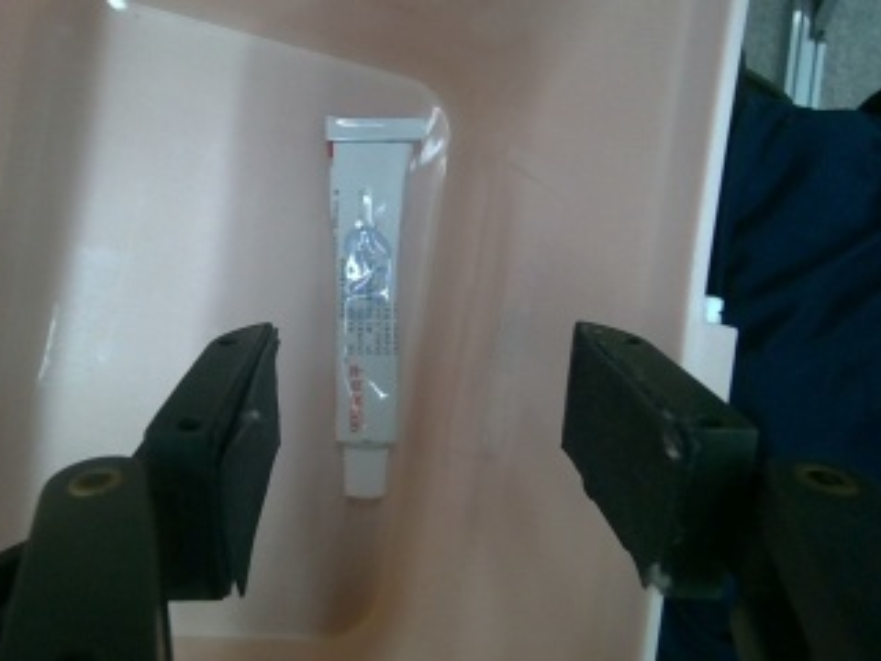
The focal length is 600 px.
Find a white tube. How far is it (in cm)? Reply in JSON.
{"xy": [373, 144], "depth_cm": 20.7}
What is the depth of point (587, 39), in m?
0.143
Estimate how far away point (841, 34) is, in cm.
111.1
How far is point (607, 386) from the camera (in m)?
0.084
